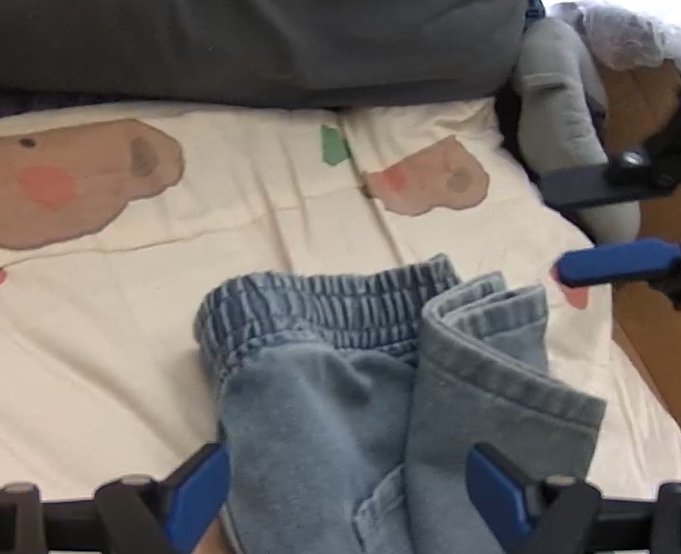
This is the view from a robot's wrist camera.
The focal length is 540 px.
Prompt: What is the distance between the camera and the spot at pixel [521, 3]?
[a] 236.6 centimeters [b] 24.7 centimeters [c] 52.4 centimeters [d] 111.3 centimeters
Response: [c]

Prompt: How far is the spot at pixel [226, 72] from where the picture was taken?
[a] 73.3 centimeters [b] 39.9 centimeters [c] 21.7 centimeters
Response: [b]

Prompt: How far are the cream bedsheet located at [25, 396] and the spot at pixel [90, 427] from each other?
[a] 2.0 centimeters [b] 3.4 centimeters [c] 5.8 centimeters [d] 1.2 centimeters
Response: [b]

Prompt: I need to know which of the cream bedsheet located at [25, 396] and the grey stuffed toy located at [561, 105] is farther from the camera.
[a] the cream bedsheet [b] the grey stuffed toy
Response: [b]

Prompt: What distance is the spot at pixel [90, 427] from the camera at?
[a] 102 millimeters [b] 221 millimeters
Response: [b]

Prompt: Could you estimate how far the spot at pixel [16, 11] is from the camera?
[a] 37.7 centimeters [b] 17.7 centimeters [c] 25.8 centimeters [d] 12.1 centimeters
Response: [c]

